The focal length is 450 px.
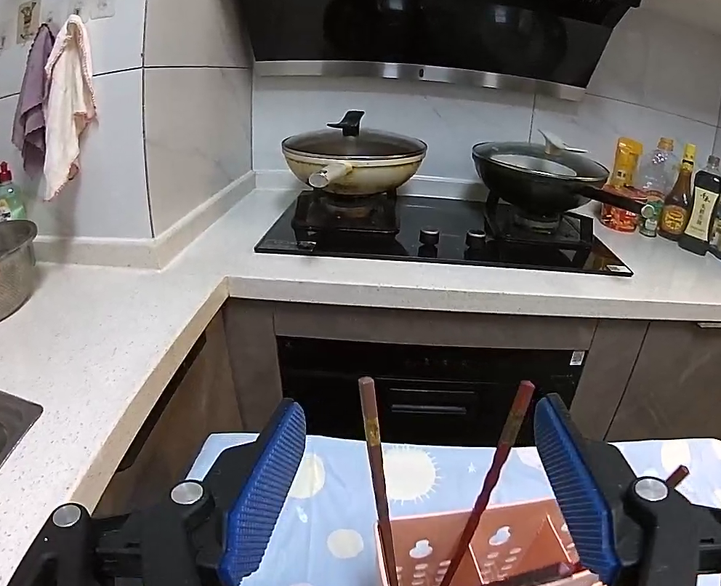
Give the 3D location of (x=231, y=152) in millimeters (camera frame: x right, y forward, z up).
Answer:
(-334, 1067, 352)

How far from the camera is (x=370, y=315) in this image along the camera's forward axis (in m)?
0.77

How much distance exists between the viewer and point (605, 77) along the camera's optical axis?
1030mm

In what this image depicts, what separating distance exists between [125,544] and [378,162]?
0.84 metres

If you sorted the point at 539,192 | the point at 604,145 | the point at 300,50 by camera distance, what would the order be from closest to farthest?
the point at 539,192 < the point at 300,50 < the point at 604,145

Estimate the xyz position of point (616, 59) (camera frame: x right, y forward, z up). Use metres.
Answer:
(0.714, 1.001, 0.675)

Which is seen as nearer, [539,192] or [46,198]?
[46,198]

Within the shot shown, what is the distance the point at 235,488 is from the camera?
0.09 meters

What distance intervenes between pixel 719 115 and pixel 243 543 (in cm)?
160.2

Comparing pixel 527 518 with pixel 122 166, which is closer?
pixel 527 518

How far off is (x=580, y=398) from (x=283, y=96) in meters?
1.07

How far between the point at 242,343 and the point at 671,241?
1108 millimetres

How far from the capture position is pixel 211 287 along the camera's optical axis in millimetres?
704

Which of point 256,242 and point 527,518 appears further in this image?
point 256,242

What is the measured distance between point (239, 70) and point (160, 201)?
495mm

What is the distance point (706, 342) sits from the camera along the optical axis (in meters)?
0.74

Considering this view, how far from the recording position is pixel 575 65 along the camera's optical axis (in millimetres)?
934

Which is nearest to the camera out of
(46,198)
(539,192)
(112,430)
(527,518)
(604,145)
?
(527,518)

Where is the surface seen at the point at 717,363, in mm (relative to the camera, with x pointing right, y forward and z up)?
(791, 761, -167)

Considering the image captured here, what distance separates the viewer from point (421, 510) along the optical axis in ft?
1.33

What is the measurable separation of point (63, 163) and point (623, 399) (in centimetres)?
117.8

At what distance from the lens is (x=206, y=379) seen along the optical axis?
0.72m

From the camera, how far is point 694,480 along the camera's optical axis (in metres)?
0.40
